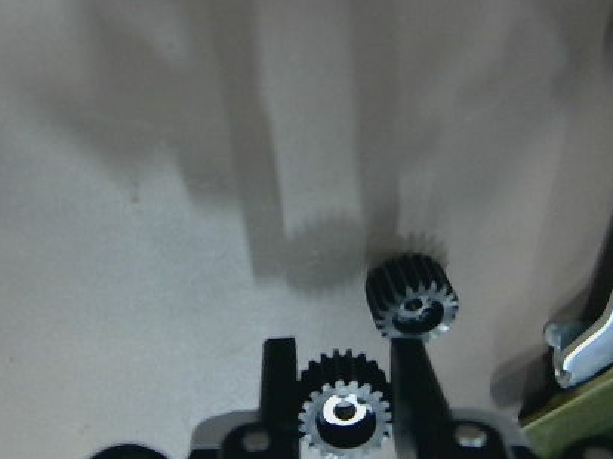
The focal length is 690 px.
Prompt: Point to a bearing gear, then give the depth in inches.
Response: column 341, row 416, 6.2 inches

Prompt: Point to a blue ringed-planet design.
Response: I'd need a view that shows the blue ringed-planet design, and this one doesn't.

